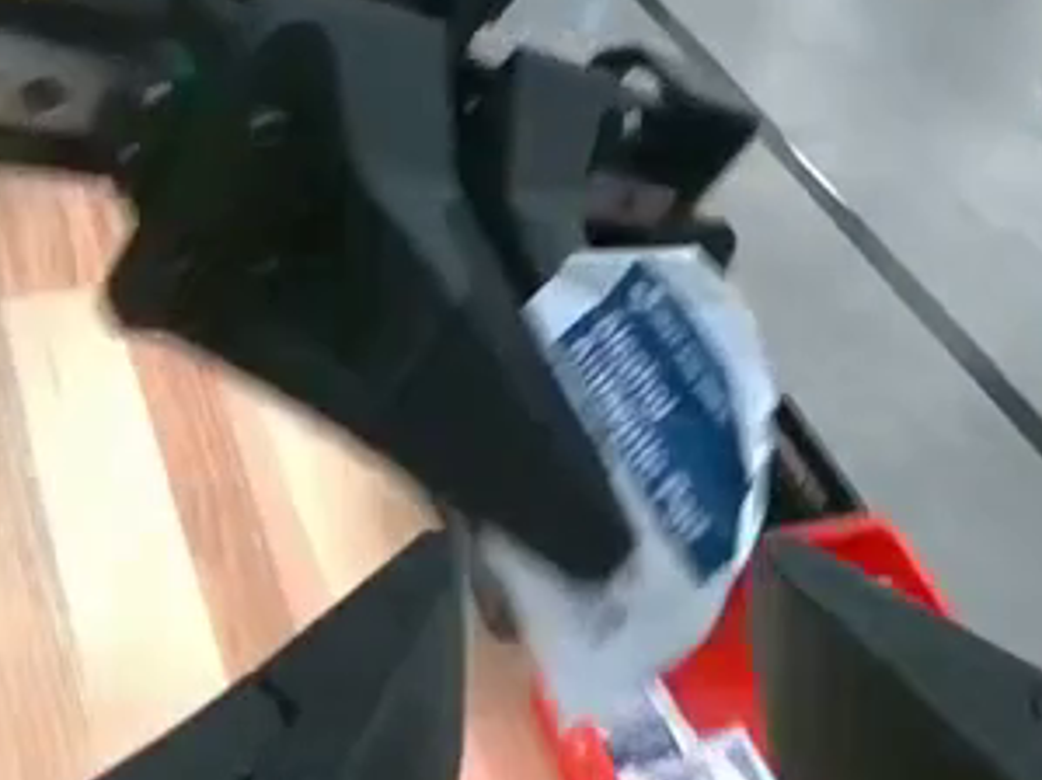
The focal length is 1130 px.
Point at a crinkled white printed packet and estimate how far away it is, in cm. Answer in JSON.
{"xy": [636, 315], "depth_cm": 14.5}
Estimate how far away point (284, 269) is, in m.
0.160
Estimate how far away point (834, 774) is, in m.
0.084
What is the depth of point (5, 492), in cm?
40.0
